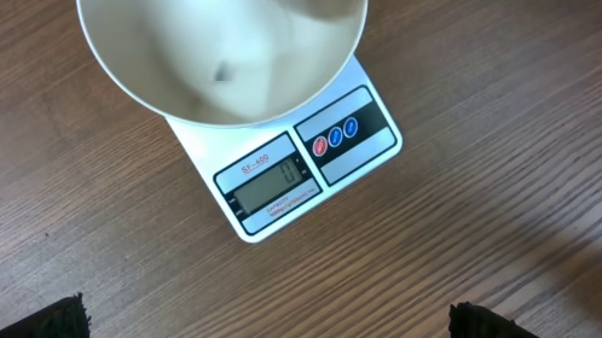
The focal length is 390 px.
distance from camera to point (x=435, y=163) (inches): 13.5
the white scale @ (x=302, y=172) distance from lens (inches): 12.1
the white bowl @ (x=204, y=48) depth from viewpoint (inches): 11.6
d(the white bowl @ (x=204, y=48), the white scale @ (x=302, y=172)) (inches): 4.7
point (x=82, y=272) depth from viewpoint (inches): 11.6
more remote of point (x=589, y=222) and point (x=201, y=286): point (x=589, y=222)
